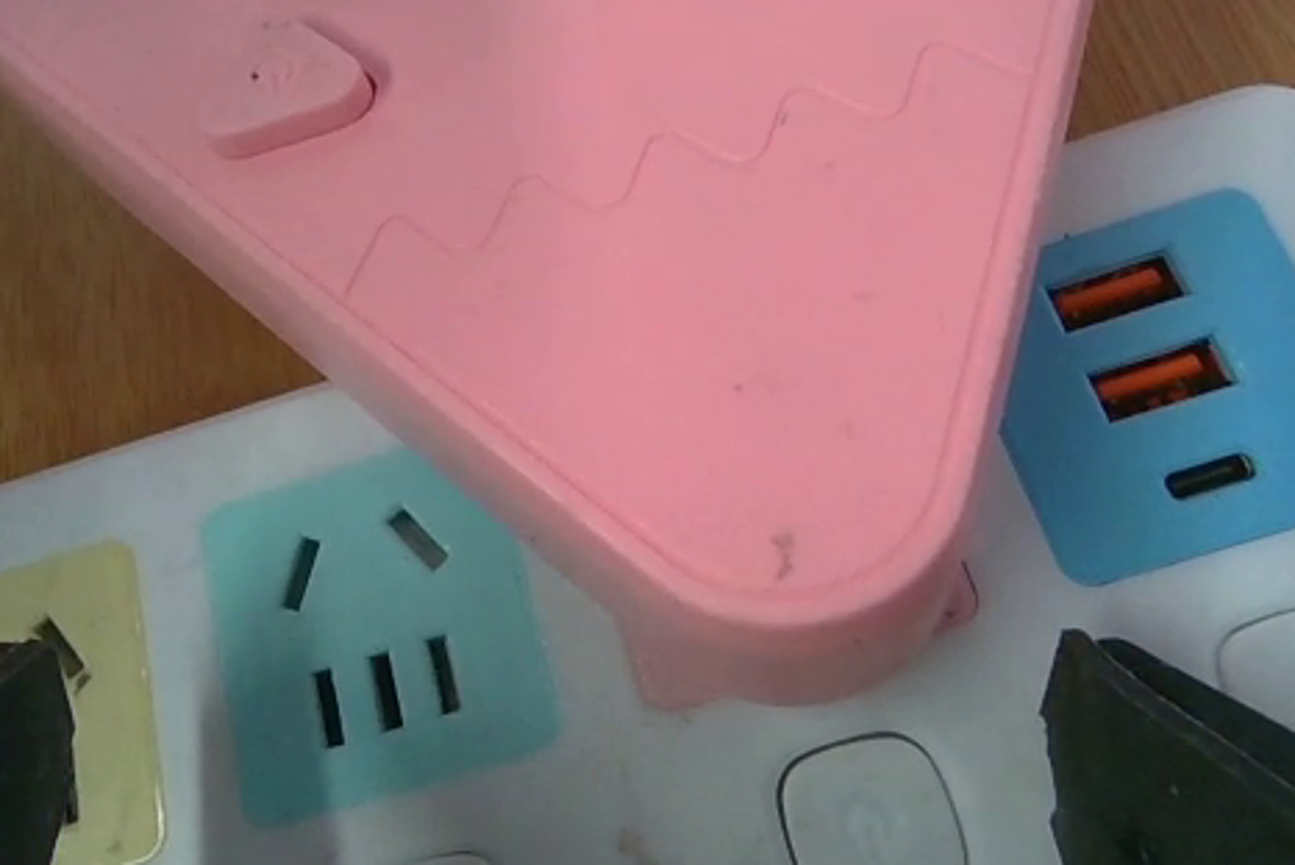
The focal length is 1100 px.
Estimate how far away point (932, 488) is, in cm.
7.8
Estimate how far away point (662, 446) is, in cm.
8.2
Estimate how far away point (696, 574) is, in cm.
7.8
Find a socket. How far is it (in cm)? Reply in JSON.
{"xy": [382, 663], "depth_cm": 11.2}
